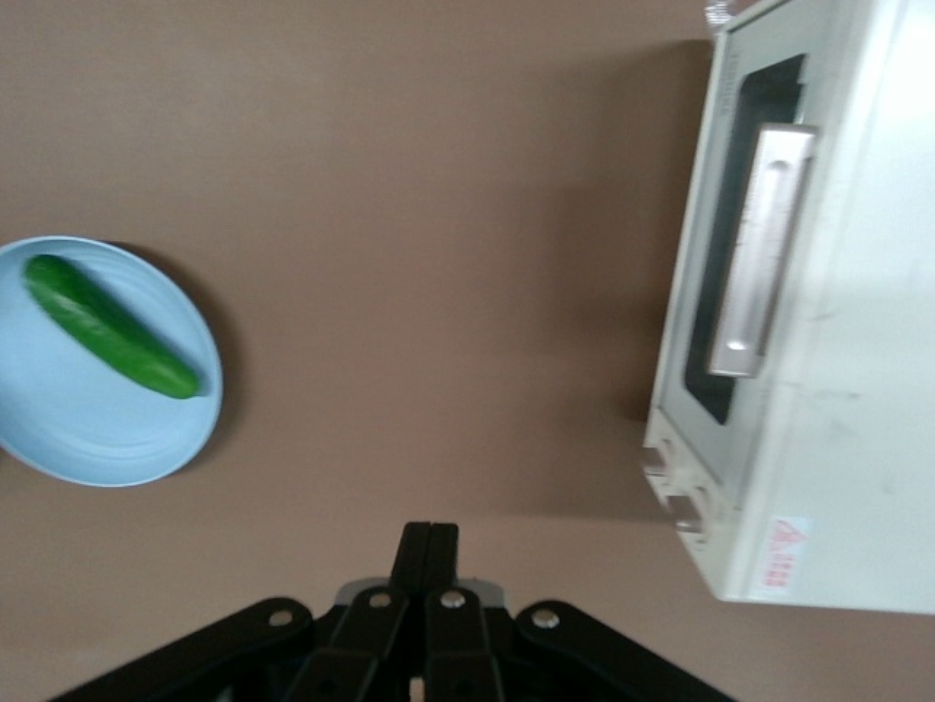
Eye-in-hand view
the handle at pixel [783, 145] width estimate:
2.6 cm.
the handle at pixel [783, 145] length:
13.2 cm.
